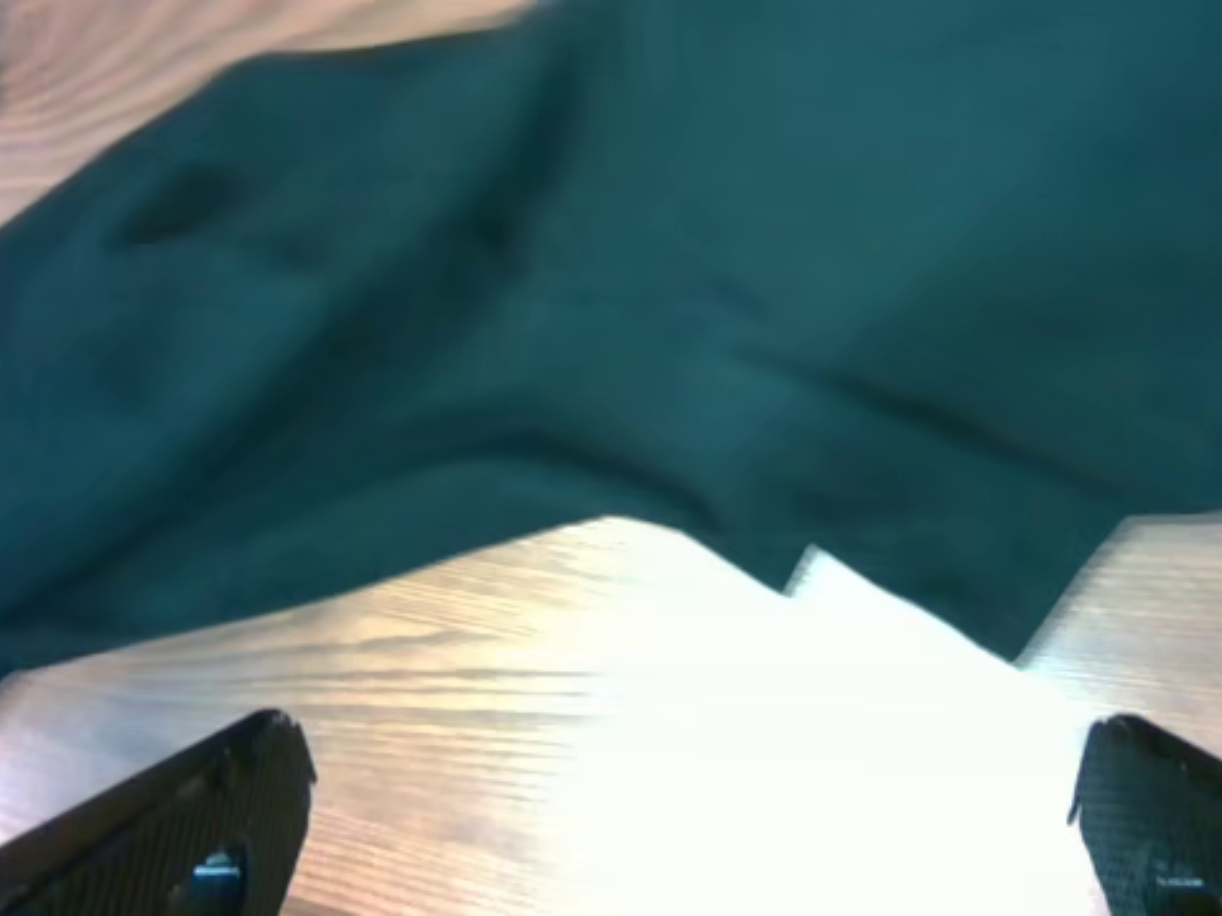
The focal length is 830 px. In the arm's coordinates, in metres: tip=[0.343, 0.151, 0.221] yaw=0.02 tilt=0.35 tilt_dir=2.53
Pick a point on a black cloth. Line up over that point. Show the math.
Black cloth: at (917, 281)
Spot straight below the gripper: (868, 418)
Error right in the picture ≈ 0.015 m
Error up in the picture ≈ 0.050 m
Picture right, in the arm's axes = (cos(yaw), sin(yaw)) = (cos(0.02), sin(0.02)) = (1.000, 0.020)
Picture up, in the arm's axes = (-sin(yaw), cos(yaw)) = (-0.020, 1.000)
Move = error right × picture right + error up × picture up = 0.015 × (1.000, 0.020) + 0.050 × (-0.020, 1.000) = (0.014, 0.050) m
New position = tip + move = (0.343, 0.151) + (0.014, 0.050) = (0.357, 0.201) m
Distance to move = √(0.014² + 0.050²) = 0.052 m
Lined up already (within 0.02 m)? 0.052 ≥ 0.02, so no
